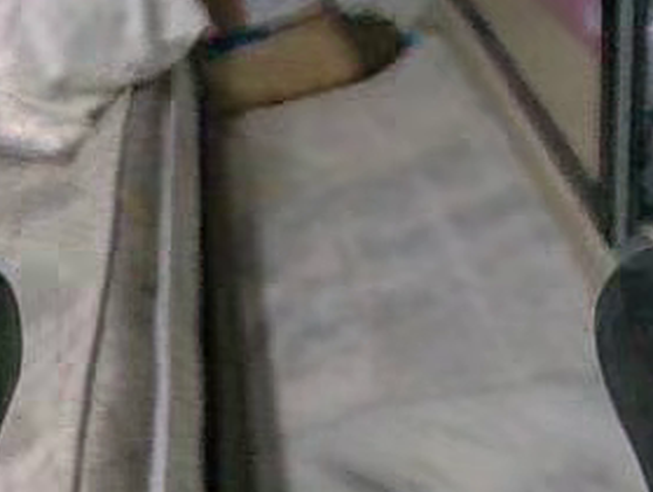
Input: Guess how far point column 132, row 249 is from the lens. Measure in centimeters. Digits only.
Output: 75.7
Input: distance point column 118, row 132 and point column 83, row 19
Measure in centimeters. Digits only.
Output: 14.2
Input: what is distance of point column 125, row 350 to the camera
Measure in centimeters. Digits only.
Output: 65.5
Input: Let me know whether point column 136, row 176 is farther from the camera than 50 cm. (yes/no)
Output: Yes.
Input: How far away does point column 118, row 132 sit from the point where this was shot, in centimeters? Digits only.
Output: 89.3
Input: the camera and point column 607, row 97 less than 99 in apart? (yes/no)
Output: Yes.
